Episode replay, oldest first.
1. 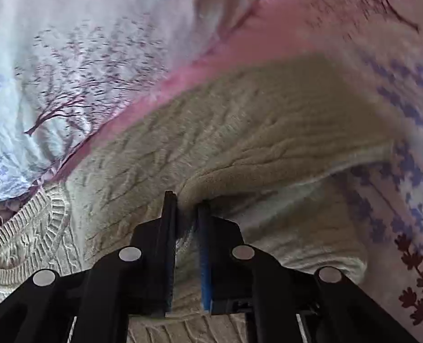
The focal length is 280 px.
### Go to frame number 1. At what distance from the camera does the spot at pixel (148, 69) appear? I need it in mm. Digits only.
206

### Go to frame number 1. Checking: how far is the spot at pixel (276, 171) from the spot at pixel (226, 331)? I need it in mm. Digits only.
94

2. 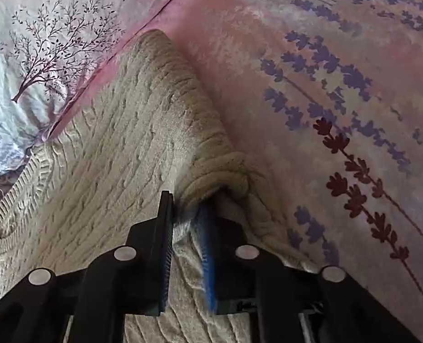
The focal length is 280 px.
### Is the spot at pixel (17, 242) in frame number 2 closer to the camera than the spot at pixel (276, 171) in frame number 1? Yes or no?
No.

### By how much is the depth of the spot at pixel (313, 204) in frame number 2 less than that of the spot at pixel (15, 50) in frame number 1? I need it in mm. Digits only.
43

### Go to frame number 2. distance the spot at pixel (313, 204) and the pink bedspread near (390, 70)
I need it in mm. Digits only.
70

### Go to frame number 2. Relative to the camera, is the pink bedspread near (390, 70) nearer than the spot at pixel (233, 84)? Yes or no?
Yes.

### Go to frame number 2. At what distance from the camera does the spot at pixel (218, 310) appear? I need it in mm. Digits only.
74

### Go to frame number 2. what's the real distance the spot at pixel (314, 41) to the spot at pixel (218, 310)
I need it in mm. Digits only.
134

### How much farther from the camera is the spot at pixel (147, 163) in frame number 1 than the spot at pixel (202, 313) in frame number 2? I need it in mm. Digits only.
34

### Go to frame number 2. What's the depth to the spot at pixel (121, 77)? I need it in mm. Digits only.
196

